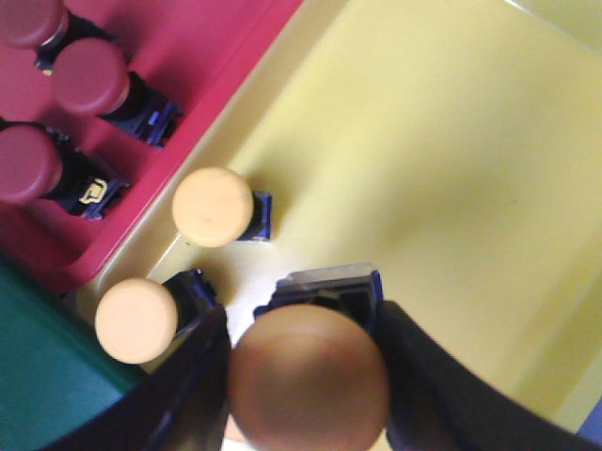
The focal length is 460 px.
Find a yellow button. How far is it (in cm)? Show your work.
Position in the image: (212, 207)
Endpoints: (172, 207), (252, 207)
Span in pixels = 252 - 172 = 80 px
True span ≈ 3.8 cm
Depth = focal length · true span / span in pixels = 460 · 3.8 / 80 = 21.9 cm
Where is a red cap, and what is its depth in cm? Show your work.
Position in the image: (30, 162)
Endpoints: (31, 126), (31, 200)
Span in pixels = 200 - 126 = 74 px
True span ≈ 3.7 cm
Depth = focal length · true span / span in pixels = 460 · 3.7 / 74 = 23.0 cm
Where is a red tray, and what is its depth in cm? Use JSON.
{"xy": [195, 49], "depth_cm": 30.6}
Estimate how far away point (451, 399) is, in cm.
7.2
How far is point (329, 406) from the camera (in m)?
0.094
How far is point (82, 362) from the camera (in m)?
0.224
